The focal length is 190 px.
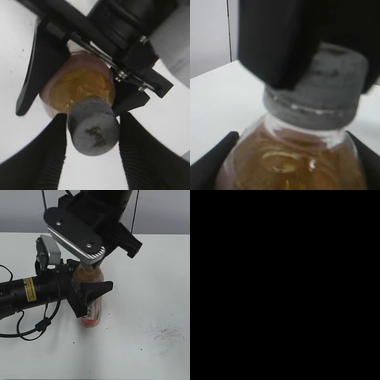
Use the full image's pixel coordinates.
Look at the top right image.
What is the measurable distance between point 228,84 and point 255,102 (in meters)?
0.12

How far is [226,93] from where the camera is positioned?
17.93 inches

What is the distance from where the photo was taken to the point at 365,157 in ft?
0.29

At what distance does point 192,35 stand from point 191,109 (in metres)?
0.31

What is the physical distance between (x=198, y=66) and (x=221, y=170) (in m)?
0.63

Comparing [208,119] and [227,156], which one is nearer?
[227,156]

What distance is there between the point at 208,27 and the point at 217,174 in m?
0.64

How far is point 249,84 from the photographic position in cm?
51.3

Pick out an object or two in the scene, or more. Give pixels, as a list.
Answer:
- bottle (292, 158)

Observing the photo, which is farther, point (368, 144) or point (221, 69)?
point (221, 69)

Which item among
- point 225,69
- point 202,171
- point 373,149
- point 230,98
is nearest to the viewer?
point 202,171

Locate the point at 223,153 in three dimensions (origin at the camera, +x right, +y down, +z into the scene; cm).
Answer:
(-2.9, 2.8, 9.4)

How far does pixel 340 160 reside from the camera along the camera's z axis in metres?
0.11

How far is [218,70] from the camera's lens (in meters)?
0.58

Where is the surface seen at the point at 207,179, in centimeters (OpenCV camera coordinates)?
(-3.0, 3.2, 7.6)

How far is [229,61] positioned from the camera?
75.9 cm

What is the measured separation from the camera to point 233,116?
0.38 metres

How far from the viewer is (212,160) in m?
0.09
